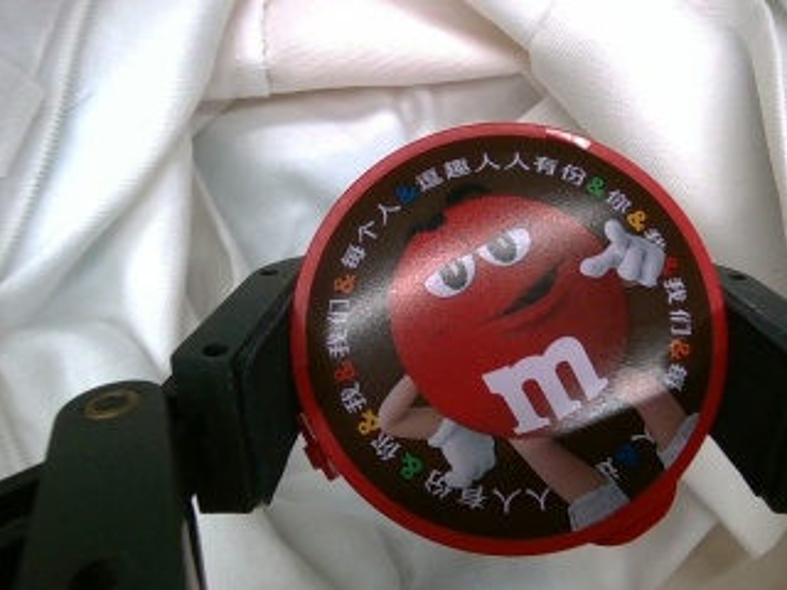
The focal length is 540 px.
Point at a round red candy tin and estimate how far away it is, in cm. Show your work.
Location: (510, 330)
Opposite edges: (291, 339), (724, 339)
Apparent size = 724 − 291 = 433 px
True size ≈ 5.7 cm
Distance from the camera = focal length × true size ÷ apparent size = 540 × 5.7 ÷ 433 = 7.1 cm
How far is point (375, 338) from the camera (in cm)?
6.8
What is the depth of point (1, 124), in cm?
12.2
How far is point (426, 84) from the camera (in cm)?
19.4
